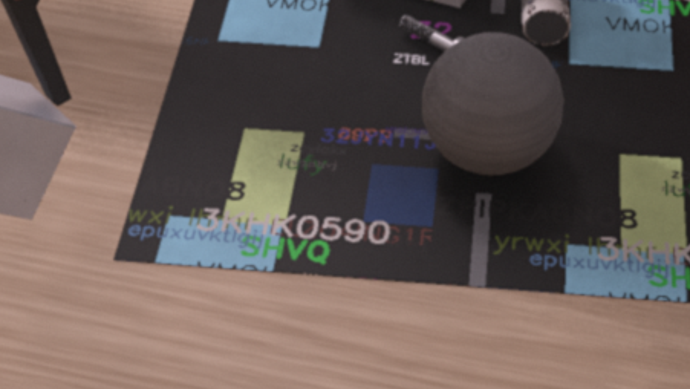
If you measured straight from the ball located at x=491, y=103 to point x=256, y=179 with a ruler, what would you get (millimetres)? Roughly 131 millimeters
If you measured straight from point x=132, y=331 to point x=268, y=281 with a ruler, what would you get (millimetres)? Roughly 67 millimeters
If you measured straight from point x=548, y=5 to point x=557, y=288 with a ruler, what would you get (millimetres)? Roughly 174 millimeters
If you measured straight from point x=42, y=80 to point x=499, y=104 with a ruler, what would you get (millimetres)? Roughly 209 millimeters
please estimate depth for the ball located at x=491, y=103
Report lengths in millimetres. Roughly 583 millimeters
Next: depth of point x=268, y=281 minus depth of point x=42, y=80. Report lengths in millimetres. Roughly 102 millimeters
